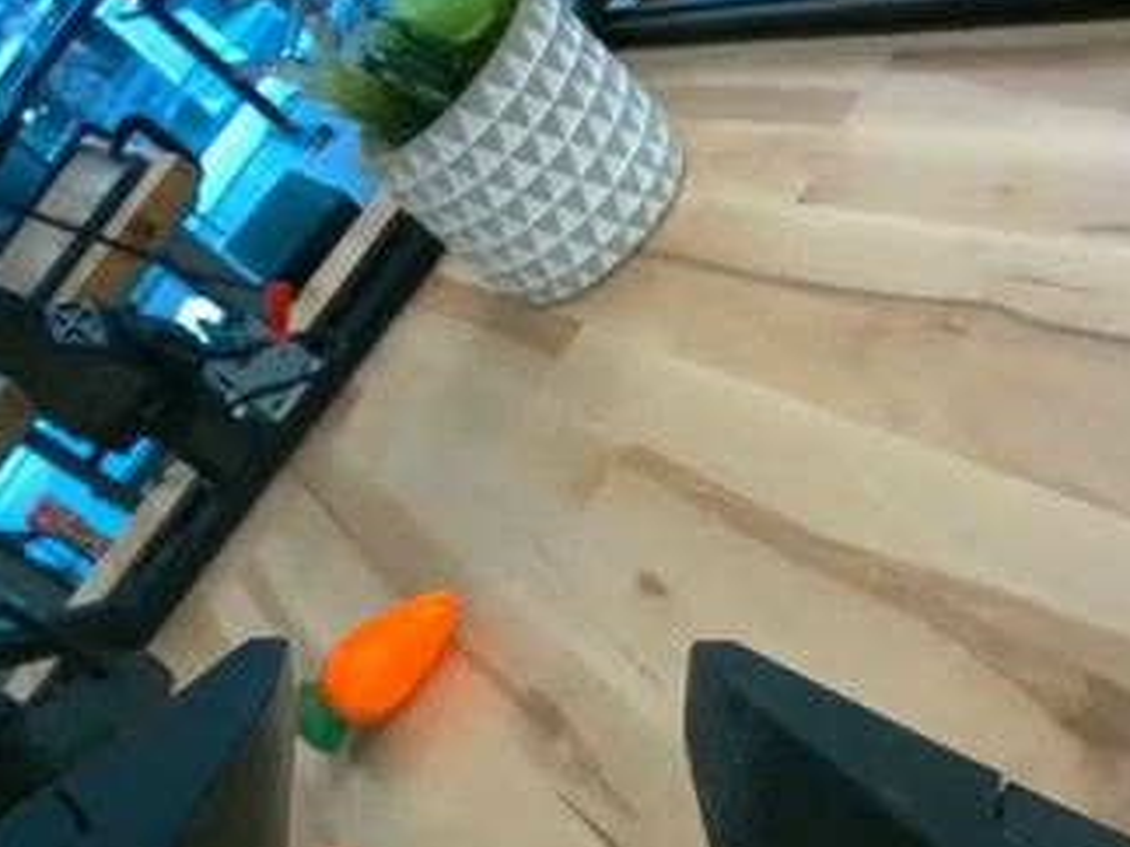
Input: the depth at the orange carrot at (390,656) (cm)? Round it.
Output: 51 centimetres.
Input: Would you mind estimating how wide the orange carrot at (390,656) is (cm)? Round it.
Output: 4 centimetres.
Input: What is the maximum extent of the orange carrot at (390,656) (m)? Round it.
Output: 0.07 metres.
